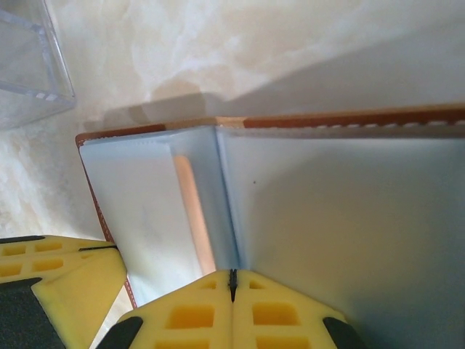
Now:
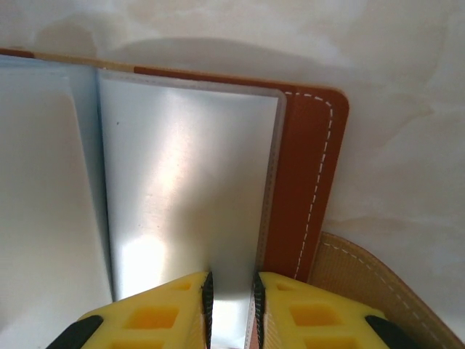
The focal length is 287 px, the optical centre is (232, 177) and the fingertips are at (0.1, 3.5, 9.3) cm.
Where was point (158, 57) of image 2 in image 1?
[269, 103]
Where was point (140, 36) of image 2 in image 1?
[248, 84]
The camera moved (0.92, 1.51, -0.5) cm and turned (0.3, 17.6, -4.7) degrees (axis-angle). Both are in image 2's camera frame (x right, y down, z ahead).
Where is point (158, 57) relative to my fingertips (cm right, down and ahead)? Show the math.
Same point in image 1: (269, 103)
Lens distortion: small
With the camera's turn undone = (269, 103) rotated by (-0.3, -17.6, 4.7) degrees = (186, 104)
Parallax in y = 104 - 57 = 47 px
Pixels from centre = 104 - 177 = -73 px
Depth = (focal length * move down - pixels from centre * move ahead) / parallax = (287 * 1.51 - (-73) * (-0.5)) / 47 = (433.37 - 36.5) / 47 = 396.87 / 47 = 8.4 cm
Right of the camera = (x - centre x) * depth / focal length = (158 - 232) * 8.4 / 287 = -2.2 cm
Down from the camera = (y - centre y) * depth / focal length = (57 - 177) * 8.4 / 287 = -3.5 cm
Offset = (right, down, depth) - fingertips = (-2.2, -3.5, 8.4) - (0.1, 3.5, 9.3) = (-2.3, -7.0, -0.9) cm
If I closed now, would that point be between the fingertips? no
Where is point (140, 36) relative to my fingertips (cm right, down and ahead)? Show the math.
Same point in image 1: (248, 84)
Lens distortion: small
With the camera's turn undone = (248, 84) rotated by (-0.3, -17.6, 4.7) degrees = (166, 81)
Parallax in y = 81 - 36 = 45 px
Pixels from centre = 81 - 177 = -96 px
Depth = (focal length * move down - pixels from centre * move ahead) / parallax = (287 * 1.51 - (-96) * (-0.5)) / 45 = (433.37 - 48) / 45 = 385.37 / 45 = 8.6 cm
Right of the camera = (x - centre x) * depth / focal length = (140 - 232) * 8.6 / 287 = -2.8 cm
Down from the camera = (y - centre y) * depth / focal length = (36 - 177) * 8.6 / 287 = -4.2 cm
Offset = (right, down, depth) - fingertips = (-2.8, -4.2, 8.6) - (0.1, 3.5, 9.3) = (-2.9, -7.7, -0.7) cm
If I closed now, would that point be between the fingertips? no
